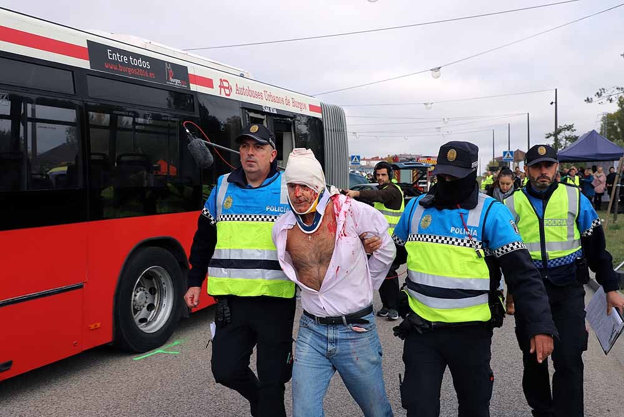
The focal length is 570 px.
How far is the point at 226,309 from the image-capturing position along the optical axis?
332 centimetres

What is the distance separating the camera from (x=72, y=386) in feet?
15.6

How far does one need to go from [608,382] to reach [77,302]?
457cm

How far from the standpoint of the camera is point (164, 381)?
4.79m

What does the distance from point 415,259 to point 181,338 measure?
153 inches

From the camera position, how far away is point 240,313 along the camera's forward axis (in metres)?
3.30

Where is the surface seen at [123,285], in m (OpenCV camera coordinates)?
(-1.77, 0.72, 5.32)

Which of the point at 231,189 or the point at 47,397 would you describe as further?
the point at 47,397

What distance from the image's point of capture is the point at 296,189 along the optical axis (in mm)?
2959

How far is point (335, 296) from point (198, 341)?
139 inches

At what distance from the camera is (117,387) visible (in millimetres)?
4680

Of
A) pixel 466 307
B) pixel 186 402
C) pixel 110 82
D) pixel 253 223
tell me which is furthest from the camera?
pixel 110 82

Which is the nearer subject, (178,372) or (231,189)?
(231,189)

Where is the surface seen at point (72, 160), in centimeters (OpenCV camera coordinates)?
(-203, -40, 479)

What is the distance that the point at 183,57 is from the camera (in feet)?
22.5

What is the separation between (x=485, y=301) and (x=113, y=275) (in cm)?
356

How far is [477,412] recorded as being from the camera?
283 cm

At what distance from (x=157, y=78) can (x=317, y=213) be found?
12.0 feet

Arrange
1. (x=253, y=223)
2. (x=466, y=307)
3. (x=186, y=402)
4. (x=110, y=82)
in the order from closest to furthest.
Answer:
(x=466, y=307) → (x=253, y=223) → (x=186, y=402) → (x=110, y=82)

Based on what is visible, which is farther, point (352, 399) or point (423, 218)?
point (352, 399)

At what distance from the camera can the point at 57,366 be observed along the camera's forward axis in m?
5.31

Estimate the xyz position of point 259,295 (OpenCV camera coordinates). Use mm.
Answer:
(-301, 495, 3234)

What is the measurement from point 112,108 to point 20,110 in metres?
0.99
